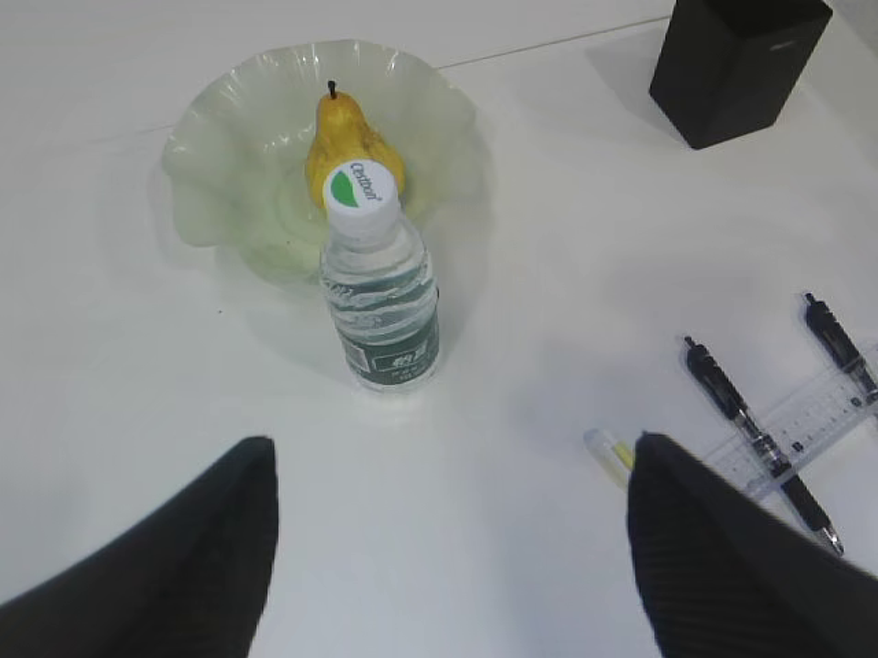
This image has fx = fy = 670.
<question>I'm trying to aim at the pear at (346, 137) — tell me the sideways and up/down shift. Answer in cm. Reply in plain English.</question>
<answer>6.5 cm to the left and 1.7 cm up, then it's aligned.</answer>
<question>What's the approach distance from the fingertips to the pear at (346, 137), in cm? Reply in plain English.</question>
<answer>Still 35.1 cm.</answer>
<question>Identify the one nearer the gripper fingertips: the ruler at (818, 414) or the bottle at (376, 270). Reply in plain English.</question>
<answer>The bottle.</answer>
